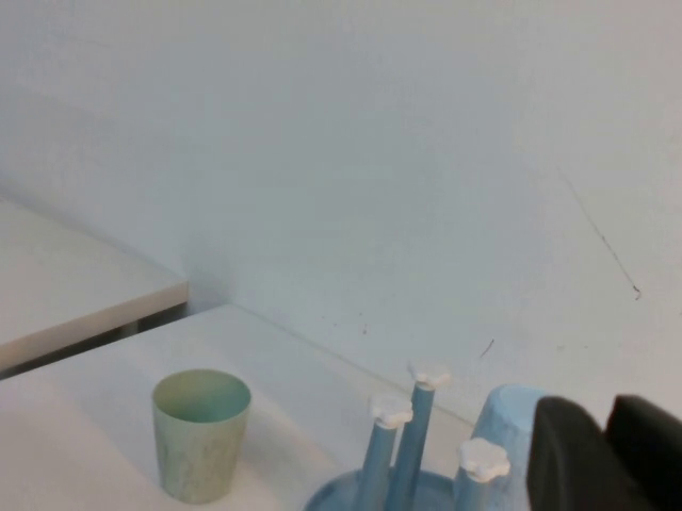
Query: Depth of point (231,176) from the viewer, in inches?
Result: 32.7 in
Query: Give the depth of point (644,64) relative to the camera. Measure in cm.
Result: 51.8 cm
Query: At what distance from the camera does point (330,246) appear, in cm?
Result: 75.7 cm
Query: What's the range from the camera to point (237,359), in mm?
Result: 755 mm
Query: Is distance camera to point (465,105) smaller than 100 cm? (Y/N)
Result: Y
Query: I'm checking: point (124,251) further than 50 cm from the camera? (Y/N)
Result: Y
